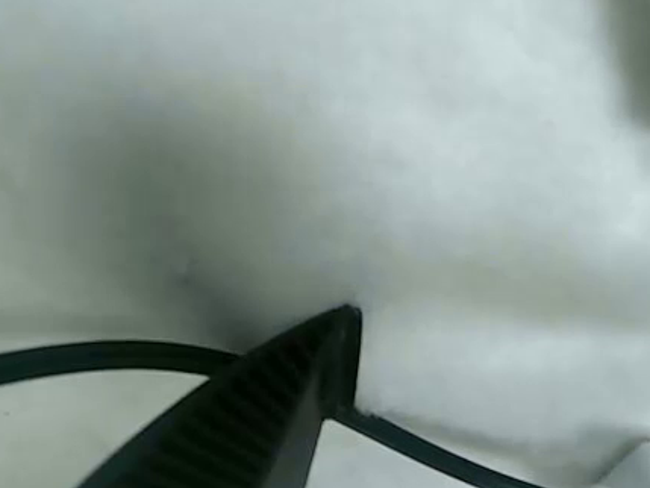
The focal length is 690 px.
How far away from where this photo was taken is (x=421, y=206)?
0.098 m

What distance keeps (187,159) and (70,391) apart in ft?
0.172

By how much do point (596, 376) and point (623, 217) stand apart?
3.8cm

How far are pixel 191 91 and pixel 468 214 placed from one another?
4.2 centimetres

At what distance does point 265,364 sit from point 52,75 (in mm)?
49

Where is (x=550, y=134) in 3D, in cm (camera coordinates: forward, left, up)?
(9.0, -3.0, 1.5)

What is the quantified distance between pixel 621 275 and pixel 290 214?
0.175 ft

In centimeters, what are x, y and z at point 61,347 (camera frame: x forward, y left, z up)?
(10.5, 3.9, -1.5)

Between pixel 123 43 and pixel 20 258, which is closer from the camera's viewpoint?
pixel 123 43

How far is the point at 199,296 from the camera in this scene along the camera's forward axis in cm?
11.1

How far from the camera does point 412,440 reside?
5.00 inches

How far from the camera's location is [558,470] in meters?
0.145

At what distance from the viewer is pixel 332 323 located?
0.358 ft

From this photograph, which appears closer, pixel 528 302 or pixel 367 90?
pixel 367 90

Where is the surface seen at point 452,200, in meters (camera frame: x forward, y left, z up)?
(0.097, -0.018, 0.006)

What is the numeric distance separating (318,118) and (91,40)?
0.028 m

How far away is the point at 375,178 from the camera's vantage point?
0.311ft

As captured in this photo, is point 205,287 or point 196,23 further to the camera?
point 205,287

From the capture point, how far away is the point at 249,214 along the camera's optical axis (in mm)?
99

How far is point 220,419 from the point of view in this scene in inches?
3.74

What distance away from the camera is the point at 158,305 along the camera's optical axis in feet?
0.369
